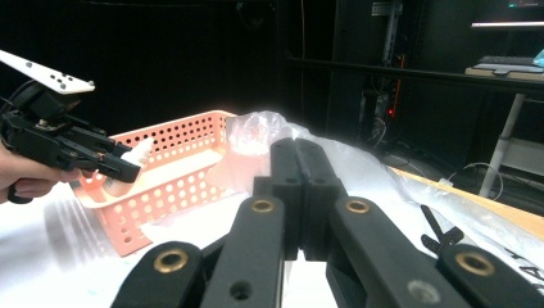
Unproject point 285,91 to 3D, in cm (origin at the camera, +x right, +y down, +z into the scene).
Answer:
(8.1, -35.5, 159.6)

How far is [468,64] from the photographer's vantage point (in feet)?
5.24

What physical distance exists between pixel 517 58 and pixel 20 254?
5.265ft

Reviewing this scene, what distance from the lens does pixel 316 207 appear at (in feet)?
0.26

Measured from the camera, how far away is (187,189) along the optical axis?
1.179ft

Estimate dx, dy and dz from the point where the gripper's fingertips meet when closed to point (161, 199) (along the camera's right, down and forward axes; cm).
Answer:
(-14.2, 4.9, 22.5)

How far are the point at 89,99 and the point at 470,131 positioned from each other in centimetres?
186.0

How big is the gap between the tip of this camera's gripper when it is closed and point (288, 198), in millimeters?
32

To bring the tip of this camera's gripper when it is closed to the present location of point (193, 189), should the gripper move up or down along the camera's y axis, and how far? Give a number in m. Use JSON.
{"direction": "down", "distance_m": 0.040}

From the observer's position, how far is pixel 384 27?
1890 millimetres

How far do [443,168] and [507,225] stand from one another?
61.66 inches

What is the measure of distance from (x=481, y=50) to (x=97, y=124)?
194.8cm

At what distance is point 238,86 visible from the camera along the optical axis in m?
1.58

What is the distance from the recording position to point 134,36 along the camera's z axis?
107.5cm

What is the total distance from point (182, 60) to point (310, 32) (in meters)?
0.66

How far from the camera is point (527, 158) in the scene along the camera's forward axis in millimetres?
1321

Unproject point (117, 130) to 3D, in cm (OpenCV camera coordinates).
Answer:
(-63.7, -9.8, 114.9)

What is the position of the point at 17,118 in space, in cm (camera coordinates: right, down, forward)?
(-25.5, -3.5, 27.8)

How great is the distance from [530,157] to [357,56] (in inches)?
37.90

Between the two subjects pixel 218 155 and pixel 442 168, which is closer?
pixel 218 155

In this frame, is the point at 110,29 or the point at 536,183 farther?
the point at 536,183

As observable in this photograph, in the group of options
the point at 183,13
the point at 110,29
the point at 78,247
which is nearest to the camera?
the point at 78,247

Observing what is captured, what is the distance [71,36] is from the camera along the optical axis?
94.1cm

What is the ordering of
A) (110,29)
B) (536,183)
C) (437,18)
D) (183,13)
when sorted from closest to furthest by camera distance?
(110,29)
(183,13)
(536,183)
(437,18)

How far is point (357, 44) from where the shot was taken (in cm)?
152.2

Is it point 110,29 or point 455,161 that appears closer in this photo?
point 110,29

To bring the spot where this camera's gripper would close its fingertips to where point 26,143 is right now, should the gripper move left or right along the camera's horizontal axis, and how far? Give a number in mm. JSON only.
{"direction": "left", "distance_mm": 250}
